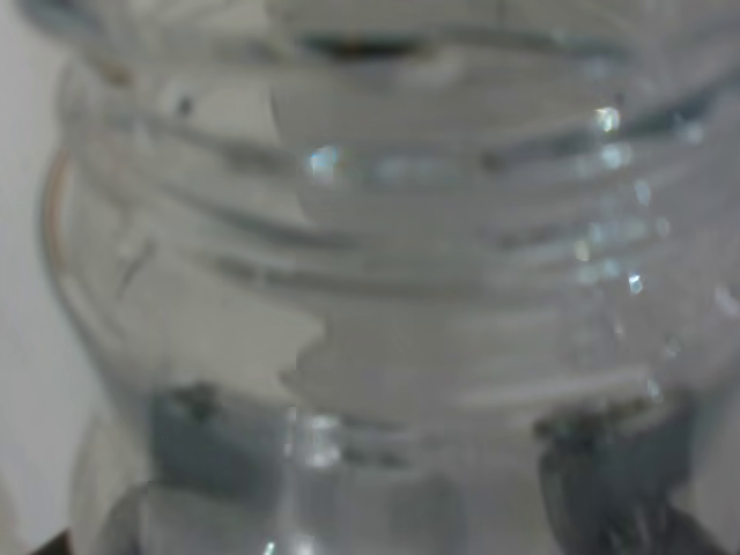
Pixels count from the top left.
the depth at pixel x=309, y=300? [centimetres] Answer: The camera is 22.6 centimetres from pixel x=309, y=300.
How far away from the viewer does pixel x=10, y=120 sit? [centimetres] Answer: 21.9 centimetres, roughly.
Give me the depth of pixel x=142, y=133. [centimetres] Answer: It's about 24.4 centimetres away.
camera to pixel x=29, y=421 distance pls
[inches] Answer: Somewhere near 8.1 inches.
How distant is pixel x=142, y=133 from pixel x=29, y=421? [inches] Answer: Straight line: 4.0 inches.
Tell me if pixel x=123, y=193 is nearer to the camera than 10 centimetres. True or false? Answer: False
